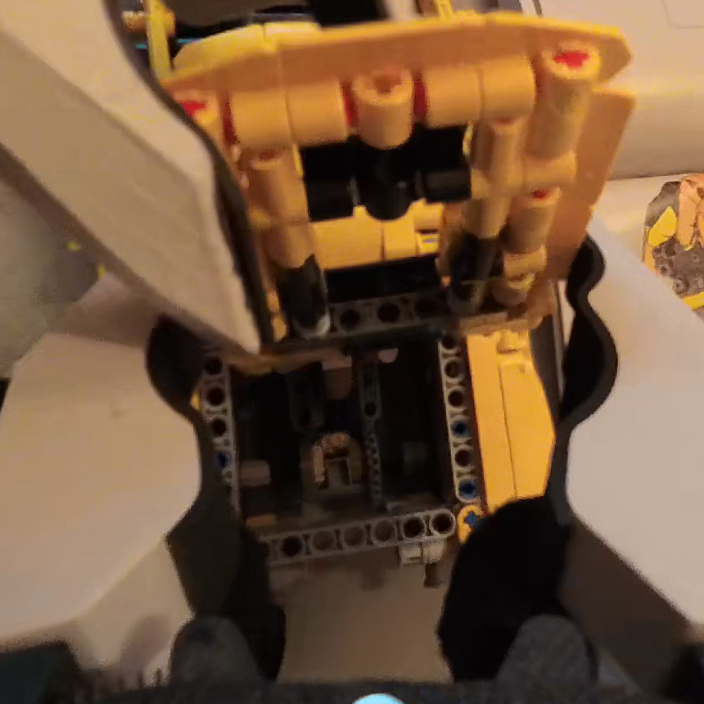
The depth at the point at (338, 144) is 3 inches.
As the crow flies, the point at (268, 458) to the point at (338, 144) is 5 inches.
Of the two, the point at (268, 458) and the point at (199, 455), the farther is the point at (268, 458).
